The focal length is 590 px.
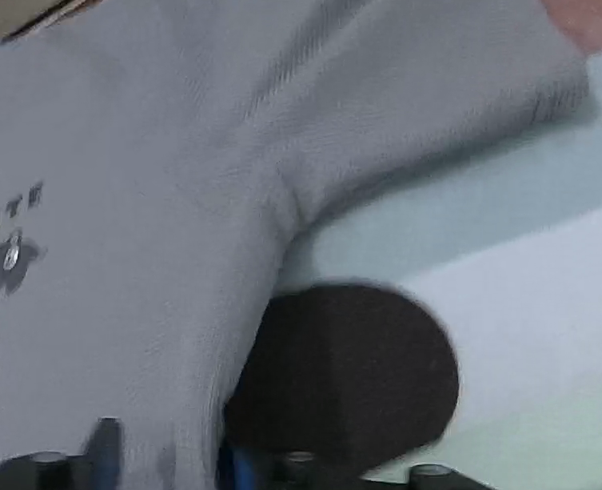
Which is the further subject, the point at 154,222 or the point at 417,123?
the point at 154,222

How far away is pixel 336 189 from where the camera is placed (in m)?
0.214

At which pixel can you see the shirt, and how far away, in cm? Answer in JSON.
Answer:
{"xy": [97, 224], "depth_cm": 26.2}

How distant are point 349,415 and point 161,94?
18.8 centimetres

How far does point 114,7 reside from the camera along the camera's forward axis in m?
0.345

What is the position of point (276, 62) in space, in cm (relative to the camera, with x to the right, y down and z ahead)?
(-0.9, -8.0, 25.4)

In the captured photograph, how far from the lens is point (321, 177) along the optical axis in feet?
0.698

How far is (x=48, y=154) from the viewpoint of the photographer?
1.010 ft

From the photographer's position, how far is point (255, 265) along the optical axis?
0.195 m

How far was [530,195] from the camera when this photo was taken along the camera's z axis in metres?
0.195

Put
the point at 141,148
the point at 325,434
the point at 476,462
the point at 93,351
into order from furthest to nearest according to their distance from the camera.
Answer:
1. the point at 141,148
2. the point at 93,351
3. the point at 325,434
4. the point at 476,462

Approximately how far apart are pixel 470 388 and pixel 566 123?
104 millimetres

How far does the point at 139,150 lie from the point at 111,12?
13.0cm

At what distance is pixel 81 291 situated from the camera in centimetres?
24.0

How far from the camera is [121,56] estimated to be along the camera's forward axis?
320 mm

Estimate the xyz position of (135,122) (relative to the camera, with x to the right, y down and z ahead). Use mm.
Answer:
(-81, -63, 287)

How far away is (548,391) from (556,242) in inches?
1.93

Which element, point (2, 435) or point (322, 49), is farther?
point (322, 49)
